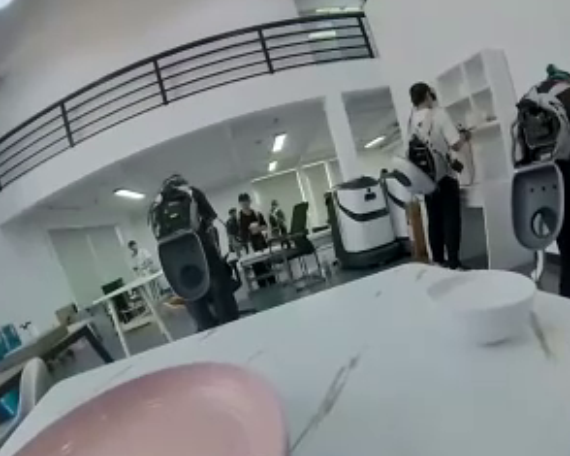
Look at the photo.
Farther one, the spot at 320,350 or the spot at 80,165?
the spot at 80,165

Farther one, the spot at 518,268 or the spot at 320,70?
the spot at 320,70

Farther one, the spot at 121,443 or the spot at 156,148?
the spot at 156,148

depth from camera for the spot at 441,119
about 2.24m

